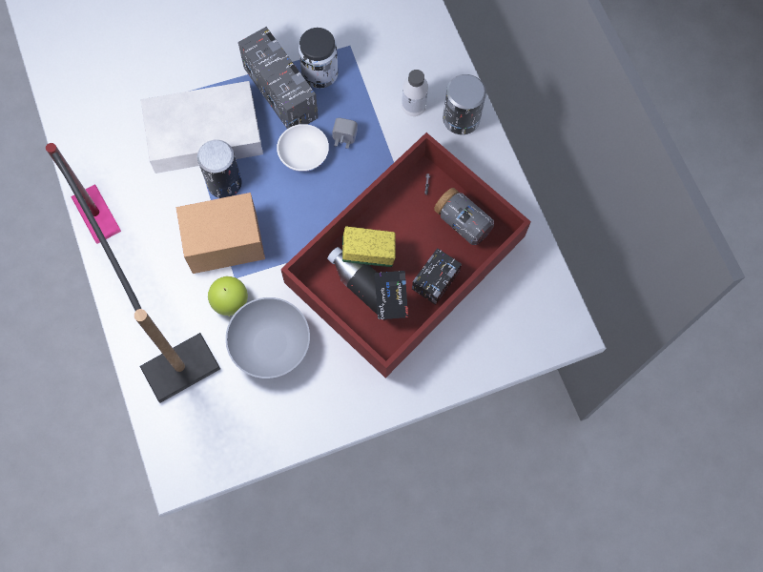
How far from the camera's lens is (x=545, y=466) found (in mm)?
2627

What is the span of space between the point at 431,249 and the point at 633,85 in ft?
1.52

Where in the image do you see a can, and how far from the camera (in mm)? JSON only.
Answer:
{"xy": [219, 169], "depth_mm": 1724}

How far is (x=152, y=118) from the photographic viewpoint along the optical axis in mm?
1830

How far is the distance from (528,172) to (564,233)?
0.20 m

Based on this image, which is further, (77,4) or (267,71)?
(77,4)

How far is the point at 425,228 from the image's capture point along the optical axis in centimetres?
182.1

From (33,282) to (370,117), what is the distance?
1356mm

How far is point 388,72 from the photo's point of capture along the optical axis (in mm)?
1931

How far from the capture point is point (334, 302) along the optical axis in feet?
5.81

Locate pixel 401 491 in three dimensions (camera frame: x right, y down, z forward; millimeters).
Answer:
(53, 554, 2600)

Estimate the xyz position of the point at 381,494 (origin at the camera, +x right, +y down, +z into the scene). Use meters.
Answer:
(0.001, 0.561, 2.597)

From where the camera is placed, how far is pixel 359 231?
1741mm

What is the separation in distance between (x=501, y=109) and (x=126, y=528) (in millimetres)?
1467

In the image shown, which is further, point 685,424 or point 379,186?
point 685,424

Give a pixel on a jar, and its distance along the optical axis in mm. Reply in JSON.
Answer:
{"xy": [463, 216], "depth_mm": 1766}

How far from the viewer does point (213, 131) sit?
1.82m

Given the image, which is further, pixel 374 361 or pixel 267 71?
pixel 267 71

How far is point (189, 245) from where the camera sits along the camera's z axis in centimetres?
171.0
